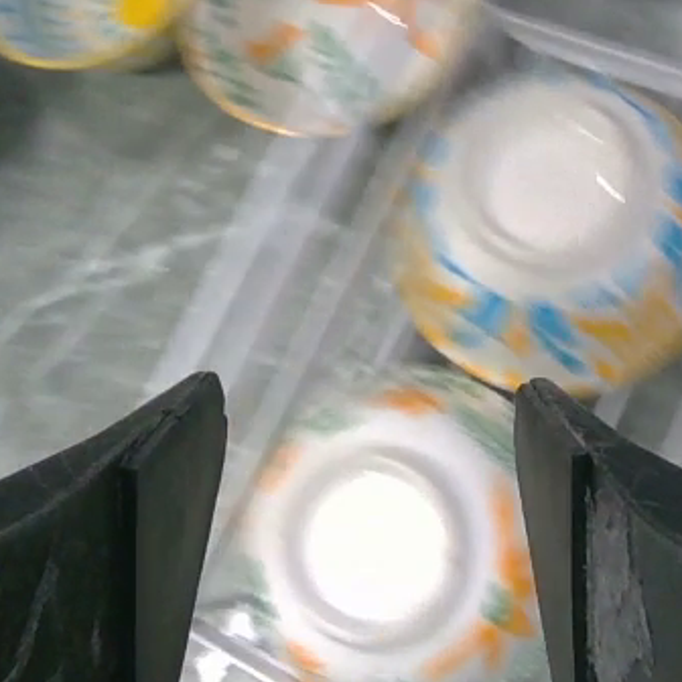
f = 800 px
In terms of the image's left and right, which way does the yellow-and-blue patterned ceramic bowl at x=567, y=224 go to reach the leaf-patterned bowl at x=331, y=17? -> left
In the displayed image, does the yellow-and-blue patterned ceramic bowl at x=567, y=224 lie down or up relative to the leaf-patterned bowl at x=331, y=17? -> down
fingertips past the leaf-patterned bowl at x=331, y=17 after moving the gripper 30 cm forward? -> yes
